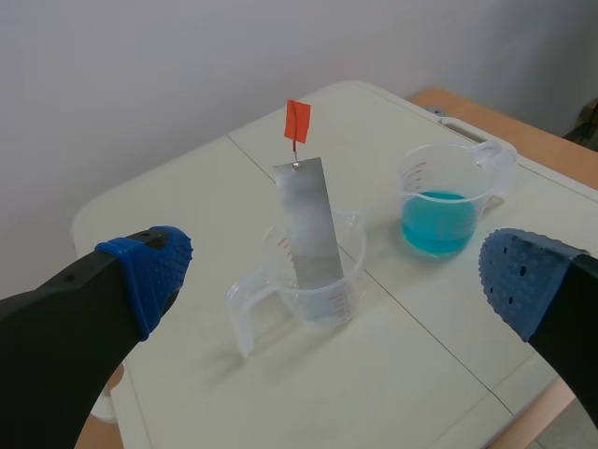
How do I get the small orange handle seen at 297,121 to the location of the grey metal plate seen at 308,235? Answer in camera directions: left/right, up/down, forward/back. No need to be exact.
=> right by 10 millimeters / down by 97 millimeters / forward by 36 millimeters
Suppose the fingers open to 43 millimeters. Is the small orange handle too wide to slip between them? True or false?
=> false
